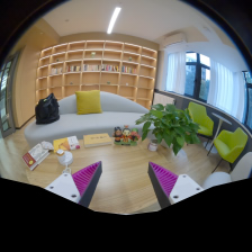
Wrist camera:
Question: What's the 3D distance the potted green plant near (169, 124) to the grey sofa near (84, 118)?
a. 1.03 metres
b. 1.51 metres
Answer: a.

Question: Work out how far the potted green plant near (169, 124) is from the camera's viewpoint.
a. 2.42 metres
b. 0.58 metres
c. 1.19 metres
Answer: b.

Question: Tell me: the spot at pixel (139, 163) or the grey sofa near (84, 118), which is nearer the camera?
a. the grey sofa near (84, 118)
b. the spot at pixel (139, 163)
Answer: b.

Question: Could you work out the distance between the spot at pixel (50, 92) and the spot at pixel (171, 90)?
a. 14.40 metres
b. 27.90 metres
c. 7.43 metres
d. 3.84 metres
Answer: d.

Question: I need to know which is nearer the camera, the spot at pixel (152, 74) or the spot at pixel (50, 92).
a. the spot at pixel (50, 92)
b. the spot at pixel (152, 74)
Answer: a.

Question: Can you estimate how far the spot at pixel (152, 74) is from the spot at pixel (142, 110)?
a. 2.92 metres
b. 1.94 metres
Answer: b.

Question: I need to know which of the spot at pixel (142, 110) and the spot at pixel (96, 83) is farther from the camera.
a. the spot at pixel (142, 110)
b. the spot at pixel (96, 83)
Answer: b.

Question: Depth to the spot at pixel (171, 90), please.
a. 2.78 metres
b. 4.33 metres
c. 6.75 metres
d. 10.53 metres
Answer: a.

